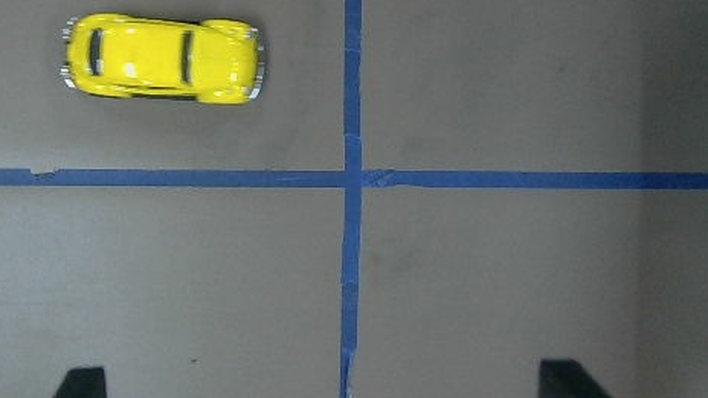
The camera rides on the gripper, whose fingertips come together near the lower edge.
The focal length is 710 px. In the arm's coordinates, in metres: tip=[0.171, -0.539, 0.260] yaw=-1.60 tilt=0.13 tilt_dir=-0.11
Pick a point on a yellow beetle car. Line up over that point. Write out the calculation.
Yellow beetle car: pixel (121, 55)
Going straight down, the gripper lands at: (283, 235)
Error right in the image ≈ -0.090 m
Error up in the image ≈ 0.105 m
Image right, in the arm's axes = (cos(yaw), sin(yaw)) = (cos(-1.60), sin(-1.60)) = (-0.029, -1.000)
Image up, in the arm's axes = (-sin(yaw), cos(yaw)) = (1.000, -0.029)
Move = error right × image right + error up × image up = -0.090 × (-0.029, -1.000) + 0.105 × (1.000, -0.029) = (0.108, 0.087) m
Goal = tip + move = (0.171, -0.539) + (0.108, 0.087) = (0.279, -0.452) m
Distance to move = √(0.108² + 0.087²) = 0.139 m
Already lined up (within 0.02 m)? 0.139 ≥ 0.02, so no
